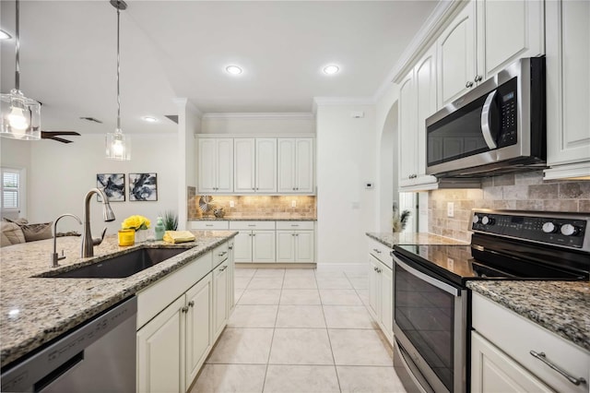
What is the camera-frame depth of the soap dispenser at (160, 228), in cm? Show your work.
Edge pixels: (160, 216), (159, 240)
True size across the view ~ 18.7 cm
Size in pixels = sqrt((160 - 159)**2 + (240 - 216)**2) = 24 px
Focal length ~ 240 px
Distance from the camera = focal length * true size / size in pixels = 240 * 18.7 / 24 = 187.0 cm
